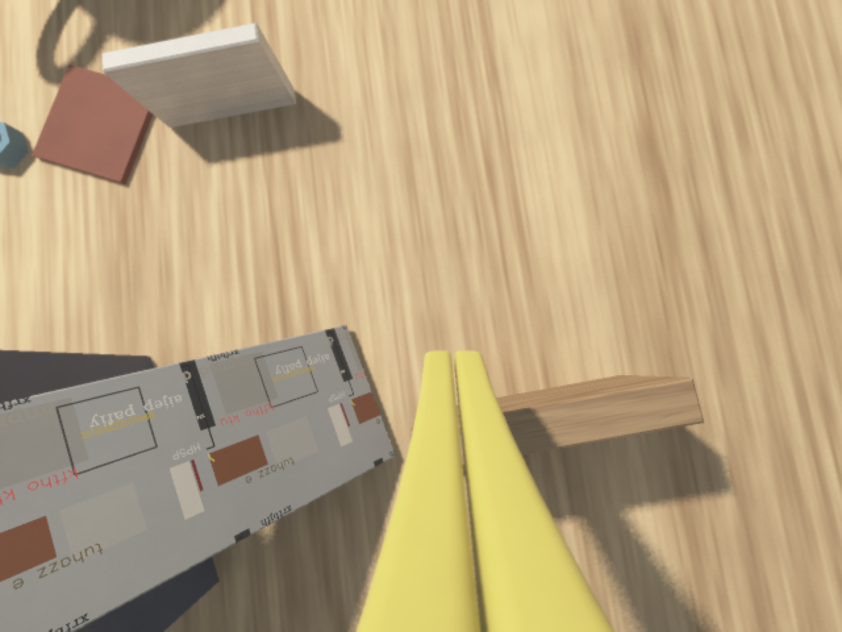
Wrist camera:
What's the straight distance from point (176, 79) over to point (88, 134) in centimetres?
6.9
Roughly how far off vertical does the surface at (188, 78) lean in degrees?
0
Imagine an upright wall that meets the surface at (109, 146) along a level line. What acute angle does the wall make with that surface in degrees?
90
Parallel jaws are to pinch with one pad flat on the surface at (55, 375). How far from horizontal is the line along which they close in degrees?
0
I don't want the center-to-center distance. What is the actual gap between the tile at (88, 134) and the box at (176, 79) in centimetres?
0.8
